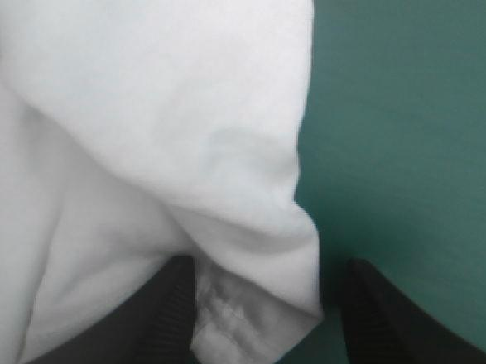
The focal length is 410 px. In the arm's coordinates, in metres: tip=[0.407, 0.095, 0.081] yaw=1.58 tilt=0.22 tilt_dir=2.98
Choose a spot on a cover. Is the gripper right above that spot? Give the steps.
Cover: pixel (199, 107)
Going straight down, the gripper lands at: (268, 286)
Gap right in the picture ≈ -0.020 m
Gap up in the picture ≈ 0.052 m
Picture right, in the arm's axes = (cos(yaw), sin(yaw)) = (cos(1.58), sin(1.58)) = (-0.009, 1.000)
Picture up, in the arm's axes = (-sin(yaw), cos(yaw)) = (-1.000, -0.009)
Move = gap right × picture right + gap up × picture up = -0.020 × (-0.009, 1.000) + 0.052 × (-1.000, -0.009) = (-0.052, -0.020) m
New position = tip + move = (0.407, 0.095) + (-0.052, -0.020) = (0.355, 0.075) m
Distance to move = √((-0.052)² + (-0.020)²) = 0.056 m
Lined up (within 0.02 m)? 0.056 ≥ 0.02, so no
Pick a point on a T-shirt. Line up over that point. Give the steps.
T-shirt: pixel (249, 332)
Going straight down, the gripper lands at: (268, 286)
Gap right in the picture ≈ -0.005 m
Gap up in the picture ≈ -0.014 m
Picture right, in the arm's axes = (cos(yaw), sin(yaw)) = (cos(1.58), sin(1.58)) = (-0.009, 1.000)
Picture up, in the arm's axes = (-sin(yaw), cos(yaw)) = (-1.000, -0.009)
Move = gap right × picture right + gap up × picture up = -0.005 × (-0.009, 1.000) + (-0.014) × (-1.000, -0.009) = (0.014, -0.005) m
New position = tip + move = (0.407, 0.095) + (0.014, -0.005) = (0.421, 0.090) m
Distance to move = √(0.014² + (-0.005)²) = 0.015 m
Already lined up (within 0.02 m)? 0.015 < 0.02, so yes
